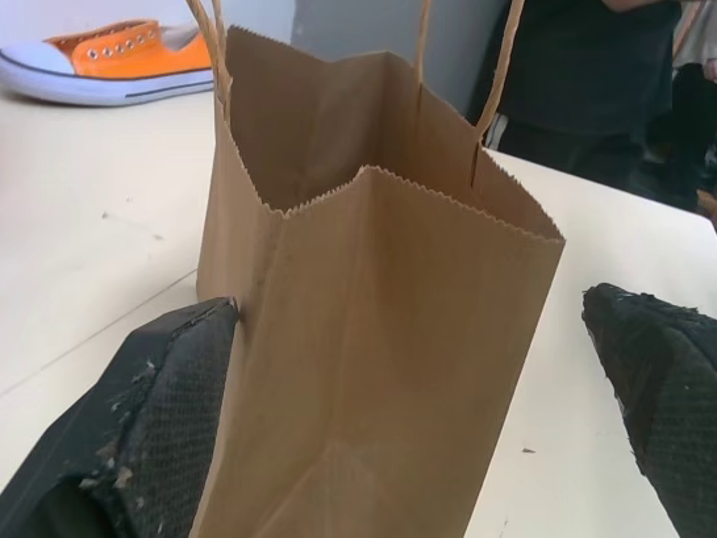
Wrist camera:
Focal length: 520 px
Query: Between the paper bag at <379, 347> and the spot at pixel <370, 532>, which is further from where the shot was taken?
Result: The spot at pixel <370, 532> sits farther back.
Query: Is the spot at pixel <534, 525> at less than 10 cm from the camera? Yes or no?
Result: No
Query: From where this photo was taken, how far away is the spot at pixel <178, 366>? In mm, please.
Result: 72 mm, roughly.
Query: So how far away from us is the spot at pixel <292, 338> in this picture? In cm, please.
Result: 11.3 cm or so.
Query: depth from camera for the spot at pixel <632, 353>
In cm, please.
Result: 8.3 cm.
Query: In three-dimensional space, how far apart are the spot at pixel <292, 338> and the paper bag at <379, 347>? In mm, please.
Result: That's roughly 35 mm.
